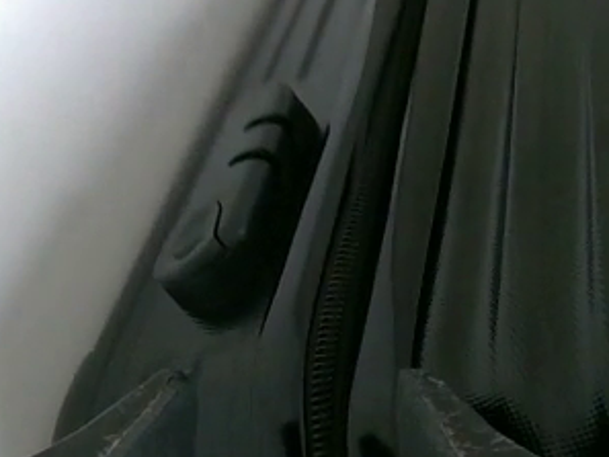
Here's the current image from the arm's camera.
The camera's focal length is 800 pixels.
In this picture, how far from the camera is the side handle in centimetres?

The side handle sits about 20.6 cm away.

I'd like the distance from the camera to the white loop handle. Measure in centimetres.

I don't see the white loop handle anywhere in the frame.

